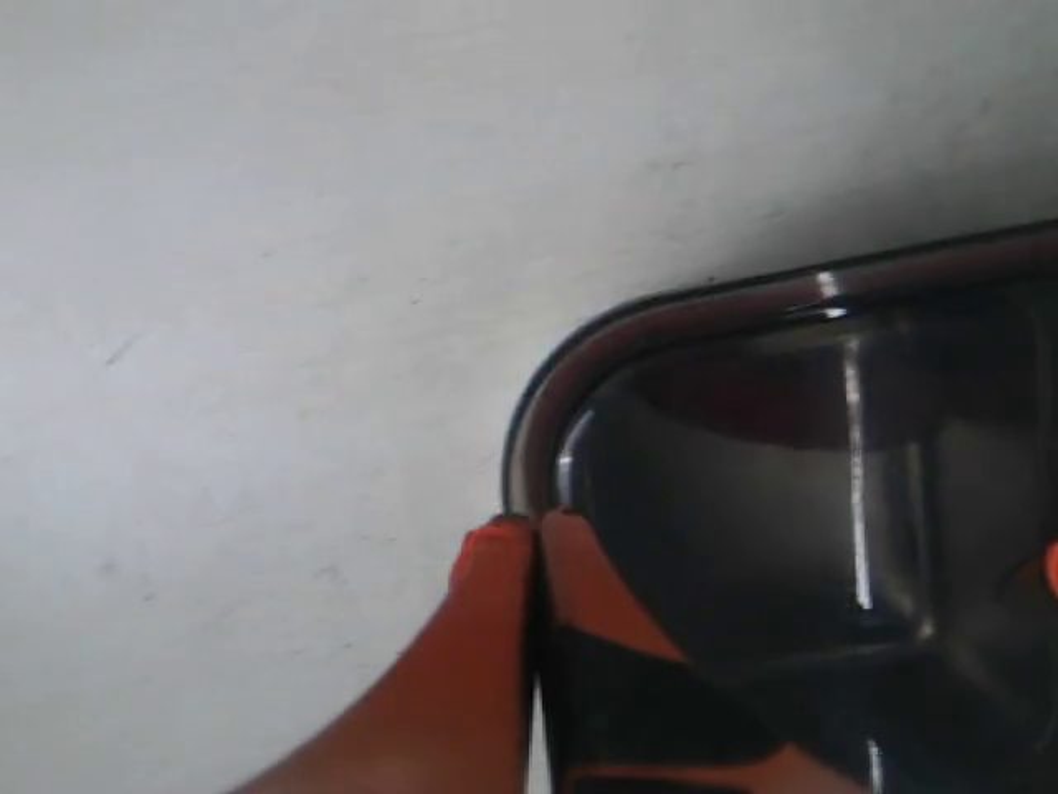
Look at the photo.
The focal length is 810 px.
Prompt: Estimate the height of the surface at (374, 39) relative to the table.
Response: ~0.0 cm

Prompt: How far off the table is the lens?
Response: ~23.2 cm

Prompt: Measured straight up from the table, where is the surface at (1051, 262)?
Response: ~6.2 cm

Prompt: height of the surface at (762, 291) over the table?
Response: ~6.3 cm

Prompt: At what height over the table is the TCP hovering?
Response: ~12.2 cm

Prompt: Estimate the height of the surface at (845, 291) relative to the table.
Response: ~6.4 cm

